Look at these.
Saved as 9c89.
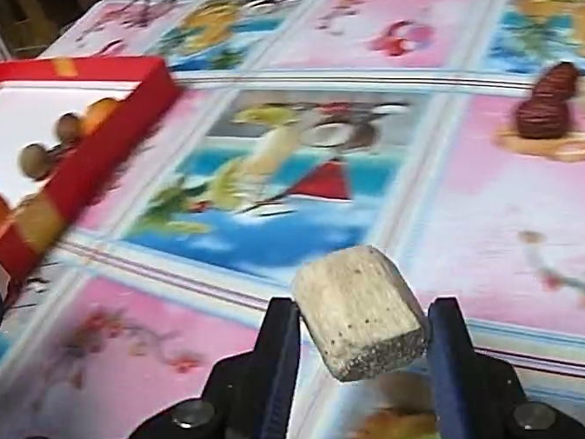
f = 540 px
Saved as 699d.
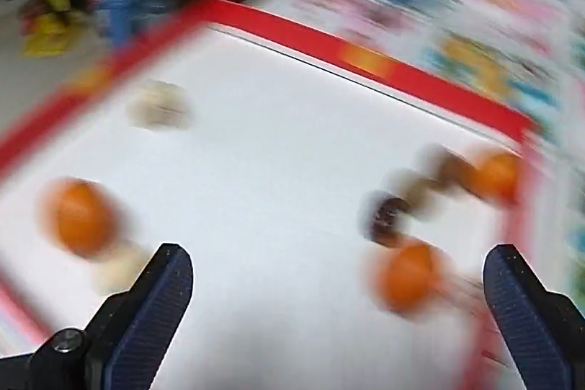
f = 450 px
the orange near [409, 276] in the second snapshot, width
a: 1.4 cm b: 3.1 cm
b
